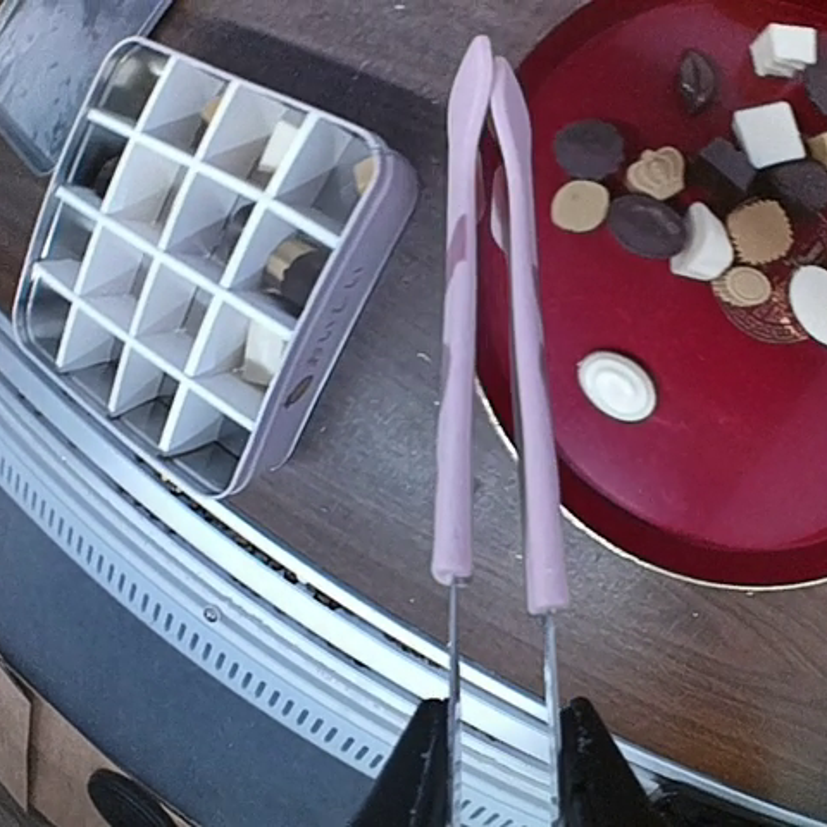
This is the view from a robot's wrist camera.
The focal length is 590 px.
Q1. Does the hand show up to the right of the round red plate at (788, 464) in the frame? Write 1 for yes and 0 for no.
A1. 0

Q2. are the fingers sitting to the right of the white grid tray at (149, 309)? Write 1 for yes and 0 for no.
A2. 1

